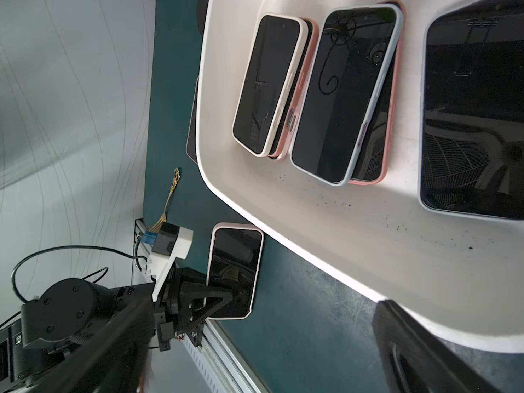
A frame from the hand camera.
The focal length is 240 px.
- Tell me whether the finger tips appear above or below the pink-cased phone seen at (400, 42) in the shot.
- The finger tips appear below the pink-cased phone seen at (400, 42) in the shot.
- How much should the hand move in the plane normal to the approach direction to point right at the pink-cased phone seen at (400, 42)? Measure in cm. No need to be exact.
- Shift 12 centimeters right and 10 centimeters up.
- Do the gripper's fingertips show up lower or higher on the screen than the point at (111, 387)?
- The gripper's fingertips are higher in the photo.
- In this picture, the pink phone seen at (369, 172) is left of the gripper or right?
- Right, I think.
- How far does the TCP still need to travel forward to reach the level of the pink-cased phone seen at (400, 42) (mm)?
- 171 millimeters ahead.
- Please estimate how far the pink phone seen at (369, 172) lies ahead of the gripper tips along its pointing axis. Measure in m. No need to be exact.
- Approximately 0.14 meters.
